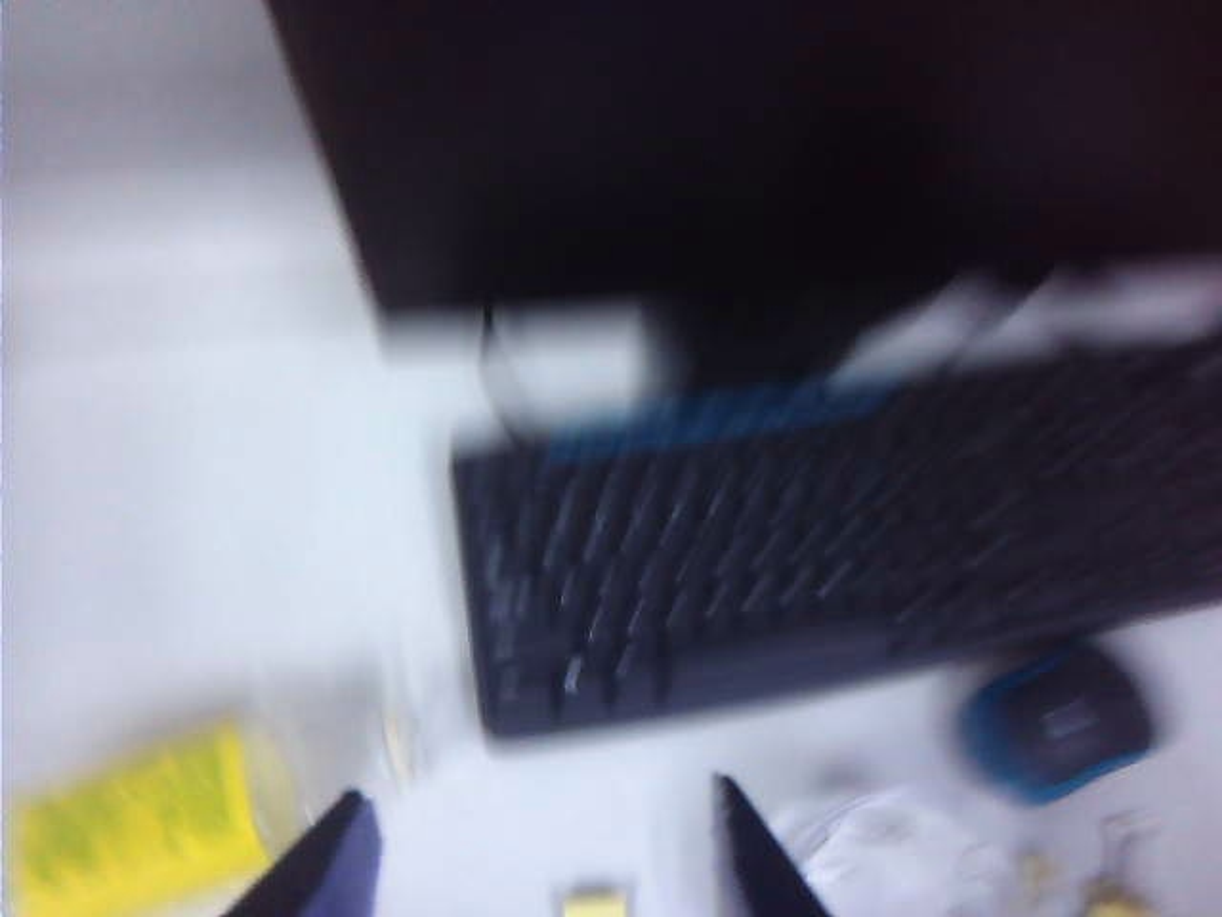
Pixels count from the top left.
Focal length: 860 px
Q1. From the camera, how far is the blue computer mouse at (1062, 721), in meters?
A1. 0.374 m

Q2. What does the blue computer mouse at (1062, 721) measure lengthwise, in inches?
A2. 3.0 in

